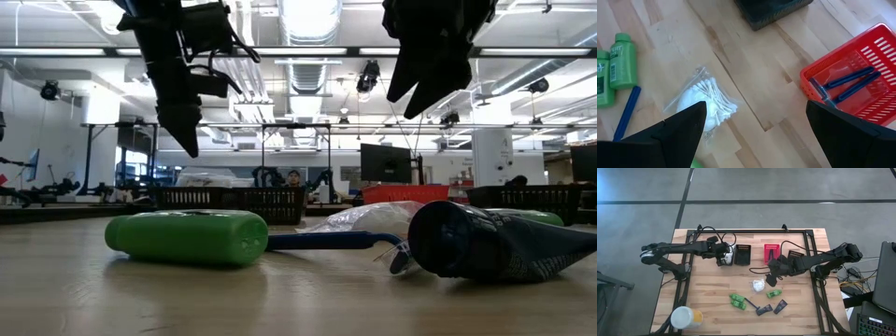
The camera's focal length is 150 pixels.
**Question:** At what distance from the camera does the blue razor located at column 627, row 112 appear? Tell me briefly.
**Answer:** I'd say 24.3 cm.

**Question:** checking depth order, the spot at pixel column 868, row 89 or the spot at pixel column 622, row 23 nearer the camera? Tell me briefly.
**Answer:** The spot at pixel column 868, row 89 sits closer.

**Question:** What's nearer the camera in this picture, the spot at pixel column 850, row 153 or the spot at pixel column 779, row 39? Tell me briefly.
**Answer:** The spot at pixel column 850, row 153 is nearer the lens.

**Question:** how far away is the spot at pixel column 725, row 128 from the camera in this shot
Tell me briefly.
**Answer:** It's 24.4 cm away.

**Question:** Distance of the spot at pixel column 868, row 89 relative to the blue razor located at column 627, row 112? Tell me briefly.
**Answer:** Roughly 39.6 cm in a straight line.

**Question:** How far away from the viewer does the spot at pixel column 818, row 157 sit? Tell me briefly.
**Answer:** 22.9 cm from the camera.

**Question:** In this picture, how far from the camera is the spot at pixel column 798, row 131? Tell me briefly.
**Answer:** The depth is 24.0 cm.

